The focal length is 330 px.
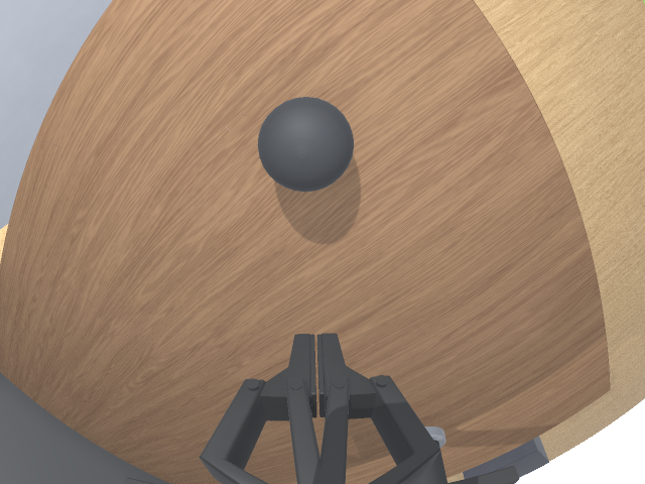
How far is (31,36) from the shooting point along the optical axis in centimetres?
34.1

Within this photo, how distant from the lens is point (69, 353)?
1.336 feet

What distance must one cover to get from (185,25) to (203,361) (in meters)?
0.378

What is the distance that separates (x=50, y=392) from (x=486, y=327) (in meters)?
0.856

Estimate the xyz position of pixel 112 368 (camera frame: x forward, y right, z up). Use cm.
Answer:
(41.3, -33.2, -20.0)

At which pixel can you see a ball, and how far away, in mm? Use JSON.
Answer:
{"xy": [305, 144], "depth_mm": 188}

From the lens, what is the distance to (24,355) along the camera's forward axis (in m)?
0.434

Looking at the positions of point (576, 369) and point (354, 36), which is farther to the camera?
point (576, 369)

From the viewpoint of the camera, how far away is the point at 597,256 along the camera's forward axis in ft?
3.891

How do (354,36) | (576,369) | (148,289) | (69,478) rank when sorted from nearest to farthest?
(354,36) < (148,289) < (576,369) < (69,478)

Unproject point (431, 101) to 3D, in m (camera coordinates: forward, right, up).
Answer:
(0.232, 0.087, 0.111)

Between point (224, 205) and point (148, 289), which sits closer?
point (224, 205)

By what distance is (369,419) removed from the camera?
45.1 centimetres

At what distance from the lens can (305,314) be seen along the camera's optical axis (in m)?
0.339

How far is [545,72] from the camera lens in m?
0.825

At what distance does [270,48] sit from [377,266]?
0.704 feet

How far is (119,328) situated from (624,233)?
1.924 metres

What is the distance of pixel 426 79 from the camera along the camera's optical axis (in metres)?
0.223
